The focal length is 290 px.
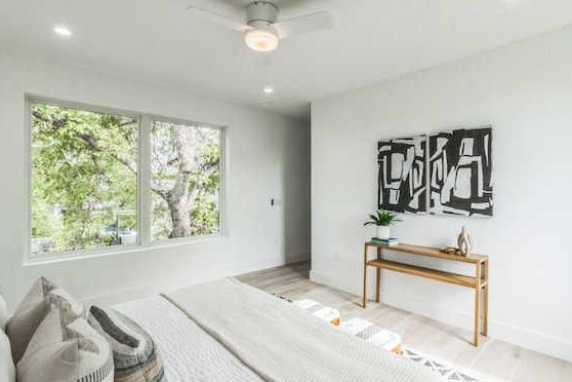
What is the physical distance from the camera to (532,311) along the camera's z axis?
7.91 ft

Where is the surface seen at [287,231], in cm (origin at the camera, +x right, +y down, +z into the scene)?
(3, 72, 520)

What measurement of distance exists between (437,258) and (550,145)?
4.45ft

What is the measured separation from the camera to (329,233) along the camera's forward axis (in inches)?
158

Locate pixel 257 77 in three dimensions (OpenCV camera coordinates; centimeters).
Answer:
(-32, -129, 334)

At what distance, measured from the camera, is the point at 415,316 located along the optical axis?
3.02 metres

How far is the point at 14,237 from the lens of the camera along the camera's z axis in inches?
111

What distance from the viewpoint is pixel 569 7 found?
2.01m

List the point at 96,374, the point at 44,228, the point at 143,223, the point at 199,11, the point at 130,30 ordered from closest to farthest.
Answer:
1. the point at 96,374
2. the point at 199,11
3. the point at 130,30
4. the point at 44,228
5. the point at 143,223

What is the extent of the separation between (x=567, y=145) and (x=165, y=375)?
3.11 m

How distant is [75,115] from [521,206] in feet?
14.8

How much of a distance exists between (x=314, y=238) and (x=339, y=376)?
10.0 ft

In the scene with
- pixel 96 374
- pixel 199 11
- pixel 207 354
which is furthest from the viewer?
pixel 199 11

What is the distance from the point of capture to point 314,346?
139 cm

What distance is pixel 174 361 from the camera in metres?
1.31

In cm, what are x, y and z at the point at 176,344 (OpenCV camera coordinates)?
(-54, 76, 146)

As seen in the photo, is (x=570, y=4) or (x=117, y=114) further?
(x=117, y=114)

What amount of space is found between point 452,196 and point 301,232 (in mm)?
3039

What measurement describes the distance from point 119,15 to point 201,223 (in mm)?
2705

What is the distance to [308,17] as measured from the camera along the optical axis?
71.2 inches

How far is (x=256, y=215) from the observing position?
186 inches

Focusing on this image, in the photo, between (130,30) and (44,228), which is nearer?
(130,30)

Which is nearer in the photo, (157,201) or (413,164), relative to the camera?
(413,164)
